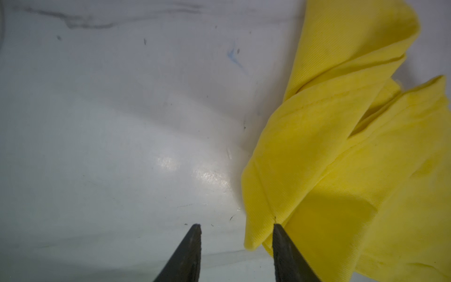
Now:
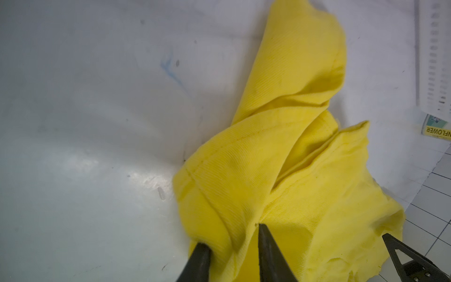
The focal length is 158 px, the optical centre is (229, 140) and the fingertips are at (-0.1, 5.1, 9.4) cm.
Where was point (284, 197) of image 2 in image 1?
[338, 165]
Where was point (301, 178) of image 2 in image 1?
[356, 144]
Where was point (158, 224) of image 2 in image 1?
[227, 178]
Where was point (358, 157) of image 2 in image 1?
[435, 121]
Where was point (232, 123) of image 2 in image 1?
[284, 97]
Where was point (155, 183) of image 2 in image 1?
[224, 146]
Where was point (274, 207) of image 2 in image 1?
[327, 174]
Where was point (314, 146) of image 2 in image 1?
[370, 112]
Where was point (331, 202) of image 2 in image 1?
[399, 173]
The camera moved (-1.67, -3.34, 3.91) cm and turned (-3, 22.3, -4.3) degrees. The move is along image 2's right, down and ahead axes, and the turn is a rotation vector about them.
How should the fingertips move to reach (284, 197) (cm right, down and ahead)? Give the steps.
In image 1: (338, 165)
Lens distortion: small
Without the rotation = (338, 165) rotated by (3, -22.3, 4.3) degrees = (262, 158)
Parallax in y = 158 - 197 = -39 px
Pixels from centre = 158 - 140 = 18 px
Depth = (focal length * move down - pixels from centre * move ahead) / parallax = (158 * (-3.34) - 18 * 3.91) / (-39) = (-527.72 - 70.38) / (-39) = -598.1 / (-39) = 15.3 cm
Right of the camera ~ 5.4 cm
Down from the camera ~ 5.2 cm
Offset = (right, down, depth) - fingertips = (5.4, 5.2, 15.3) - (-0.1, 5.1, 9.4) = (5.5, 0.1, 5.9) cm
Between the fingers? no
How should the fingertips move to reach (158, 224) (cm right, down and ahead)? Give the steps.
In image 1: (227, 178)
Lens distortion: small
Without the rotation = (227, 178) rotated by (3, -22.3, 4.3) degrees = (159, 170)
Parallax in y = 170 - 224 = -54 px
Pixels from centre = 170 - 140 = 30 px
Depth = (focal length * move down - pixels from centre * move ahead) / parallax = (158 * (-3.34) - 30 * 3.91) / (-54) = (-527.72 - 117.3) / (-54) = -645.02 / (-54) = 11.9 cm
Right of the camera ~ -5.3 cm
Down from the camera ~ 5.9 cm
Offset = (right, down, depth) - fingertips = (-5.3, 5.9, 11.9) - (-0.1, 5.1, 9.4) = (-5.2, 0.8, 2.5) cm
Between the fingers? no
